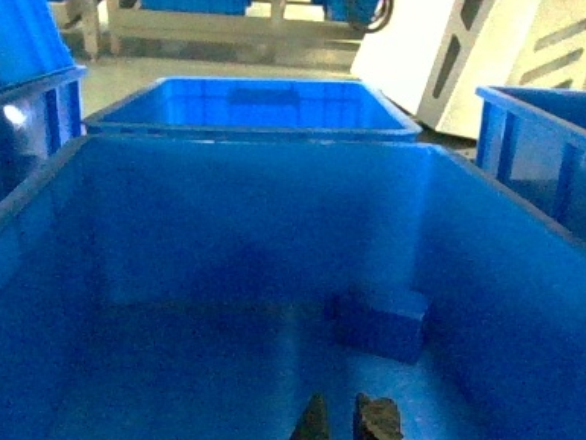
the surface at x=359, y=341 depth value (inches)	19.8
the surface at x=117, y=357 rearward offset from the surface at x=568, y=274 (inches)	6.4
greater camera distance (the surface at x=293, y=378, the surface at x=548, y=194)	surface at x=548, y=194
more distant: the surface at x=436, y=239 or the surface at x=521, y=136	surface at x=521, y=136
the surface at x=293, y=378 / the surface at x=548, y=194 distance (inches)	16.2
